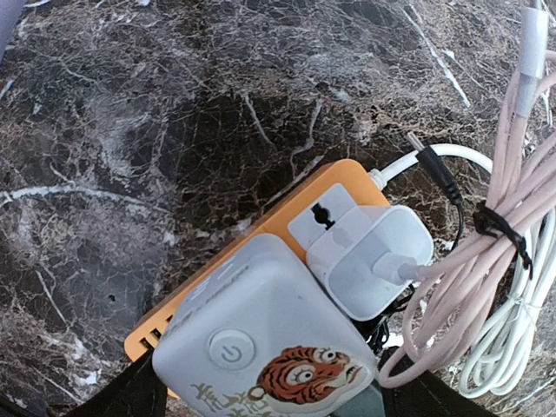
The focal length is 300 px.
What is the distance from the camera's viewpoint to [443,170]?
10.5 centimetres

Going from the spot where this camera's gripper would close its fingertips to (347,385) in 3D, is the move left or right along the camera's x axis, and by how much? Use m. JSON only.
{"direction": "right", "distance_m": 0.021}

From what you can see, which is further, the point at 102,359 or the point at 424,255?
the point at 102,359

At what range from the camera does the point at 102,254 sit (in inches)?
6.46

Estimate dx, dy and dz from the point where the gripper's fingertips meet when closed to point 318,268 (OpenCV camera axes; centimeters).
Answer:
(1.5, -3.2, 1.6)

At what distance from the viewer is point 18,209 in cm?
15.9

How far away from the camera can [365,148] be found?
17.0cm

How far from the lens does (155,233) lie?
0.543ft

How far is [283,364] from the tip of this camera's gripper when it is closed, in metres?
0.020

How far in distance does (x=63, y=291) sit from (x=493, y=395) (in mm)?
370

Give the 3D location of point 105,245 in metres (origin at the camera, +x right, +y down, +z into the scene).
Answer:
(-0.102, 0.022, 0.164)

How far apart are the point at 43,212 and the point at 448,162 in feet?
0.902

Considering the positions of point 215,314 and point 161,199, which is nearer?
point 215,314

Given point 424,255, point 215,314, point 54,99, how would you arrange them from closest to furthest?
point 215,314
point 424,255
point 54,99

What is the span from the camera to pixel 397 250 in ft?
0.331

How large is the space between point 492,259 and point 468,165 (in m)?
0.148

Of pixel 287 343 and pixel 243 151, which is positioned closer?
pixel 287 343

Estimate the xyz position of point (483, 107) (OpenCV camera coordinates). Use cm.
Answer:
(15.9, -7.6, 17.4)

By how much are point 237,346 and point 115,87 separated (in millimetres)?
168

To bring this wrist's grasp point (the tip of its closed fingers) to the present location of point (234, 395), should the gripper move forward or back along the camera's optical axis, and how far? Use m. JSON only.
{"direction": "back", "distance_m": 0.017}

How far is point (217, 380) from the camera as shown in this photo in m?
0.075

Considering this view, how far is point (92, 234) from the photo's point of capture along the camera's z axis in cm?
16.3

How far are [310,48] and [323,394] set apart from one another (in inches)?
7.08

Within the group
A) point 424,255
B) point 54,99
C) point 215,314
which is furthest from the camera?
point 54,99

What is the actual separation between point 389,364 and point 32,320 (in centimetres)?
23.3

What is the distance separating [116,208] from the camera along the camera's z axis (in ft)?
0.537

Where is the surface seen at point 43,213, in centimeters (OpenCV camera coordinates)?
(-15.2, 0.2, 16.0)
